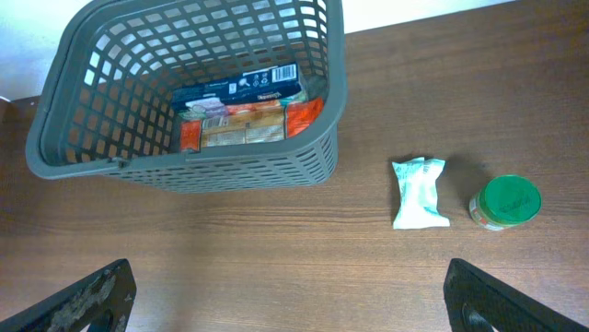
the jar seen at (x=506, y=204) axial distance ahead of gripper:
27 cm
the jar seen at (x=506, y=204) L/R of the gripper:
Right
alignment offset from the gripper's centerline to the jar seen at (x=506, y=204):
Right: 29 cm / down: 14 cm
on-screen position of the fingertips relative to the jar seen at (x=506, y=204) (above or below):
Below
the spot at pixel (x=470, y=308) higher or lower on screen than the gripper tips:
Lower
